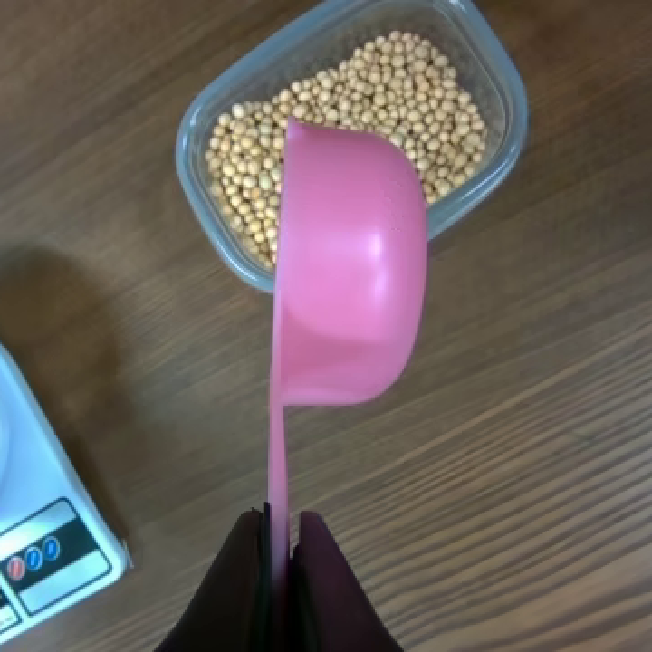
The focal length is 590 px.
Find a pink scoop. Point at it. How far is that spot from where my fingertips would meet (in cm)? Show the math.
Where the fingertips would meet: at (280, 541), depth ≈ 9.5 cm
Pink scoop: at (354, 243), depth ≈ 12.1 cm
Ahead = object depth − fingertip depth = 12.1 − 9.5 = 2.6 cm
Right of the fingertips ≈ 1.5 cm
Down from the fingertips ≈ -5.2 cm
Distance = √(ahead² + right² + down²) = √(2.6² + 1.5² + (-5.2)²) = 6.0 cm
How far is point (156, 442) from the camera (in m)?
0.368
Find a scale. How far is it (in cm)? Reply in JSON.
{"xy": [28, 555], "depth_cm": 36.3}
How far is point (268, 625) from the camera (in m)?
0.071
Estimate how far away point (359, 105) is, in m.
0.307
